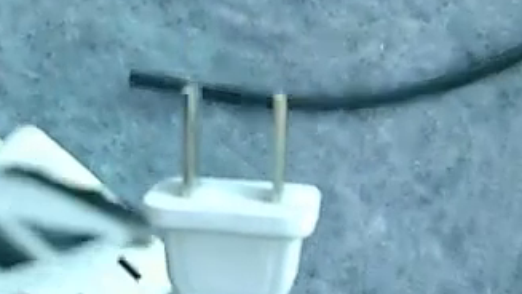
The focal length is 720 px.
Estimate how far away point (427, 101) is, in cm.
18.0
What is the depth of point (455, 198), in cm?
17.7
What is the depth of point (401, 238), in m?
0.175
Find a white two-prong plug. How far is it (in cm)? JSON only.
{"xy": [232, 234], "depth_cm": 10.1}
